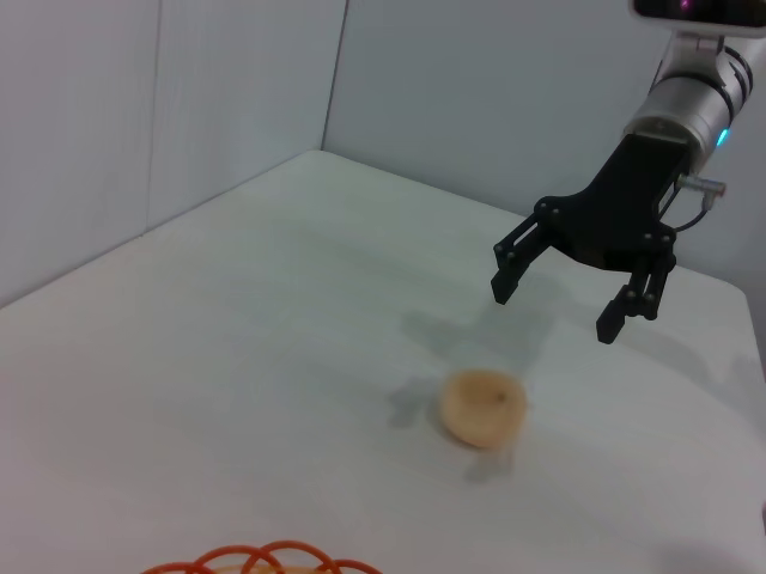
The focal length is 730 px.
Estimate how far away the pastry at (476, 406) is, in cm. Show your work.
True size ≈ 6.5 cm
Opposite edges: (439, 394), (522, 421)
Apparent size = √((522 − 439)² + (421 − 394)²) = 87 px
Distance = focal length × true size / apparent size = 730 × 6.5 / 87 = 54.5 cm
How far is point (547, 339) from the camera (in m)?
0.692
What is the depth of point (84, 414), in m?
0.469
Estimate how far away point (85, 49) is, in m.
0.530
